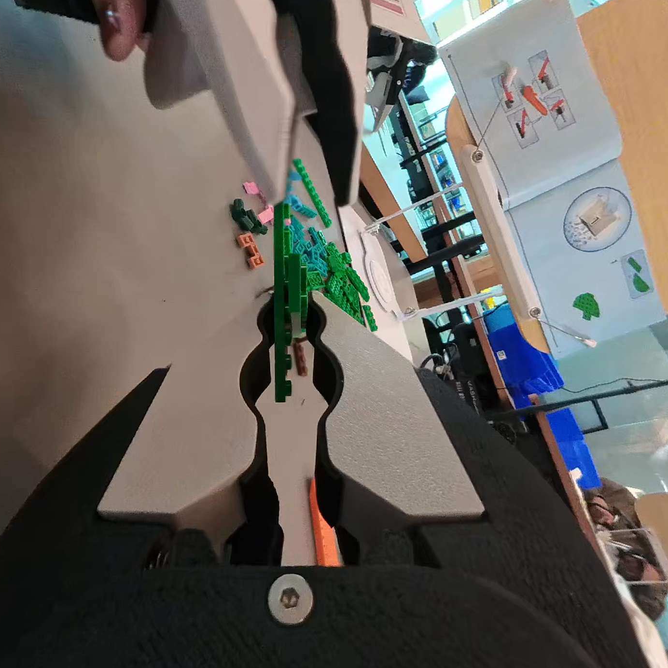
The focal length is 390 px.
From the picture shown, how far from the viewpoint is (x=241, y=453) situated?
73 mm

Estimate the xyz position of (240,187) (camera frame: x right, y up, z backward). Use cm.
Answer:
(-7.2, 11.2, -28.7)

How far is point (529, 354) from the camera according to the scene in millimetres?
1813

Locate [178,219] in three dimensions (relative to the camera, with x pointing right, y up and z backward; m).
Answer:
(-0.088, 0.065, -0.209)

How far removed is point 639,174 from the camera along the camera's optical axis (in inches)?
17.95

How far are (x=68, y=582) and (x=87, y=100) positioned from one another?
0.690ft

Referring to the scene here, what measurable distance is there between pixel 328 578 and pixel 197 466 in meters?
0.031

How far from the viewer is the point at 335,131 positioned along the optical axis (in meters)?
0.134

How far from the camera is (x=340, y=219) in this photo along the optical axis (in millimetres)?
494

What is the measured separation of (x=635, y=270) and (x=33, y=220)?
0.572 metres

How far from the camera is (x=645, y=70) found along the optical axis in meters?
0.429

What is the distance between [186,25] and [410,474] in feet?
0.401

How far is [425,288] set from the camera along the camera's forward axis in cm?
309.9

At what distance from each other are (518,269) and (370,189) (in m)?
0.281

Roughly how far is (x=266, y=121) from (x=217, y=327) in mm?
128

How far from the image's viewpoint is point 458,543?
6.3 centimetres

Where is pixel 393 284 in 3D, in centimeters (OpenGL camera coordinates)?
(9.5, 8.5, -66.5)

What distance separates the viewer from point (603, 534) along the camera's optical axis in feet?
4.913
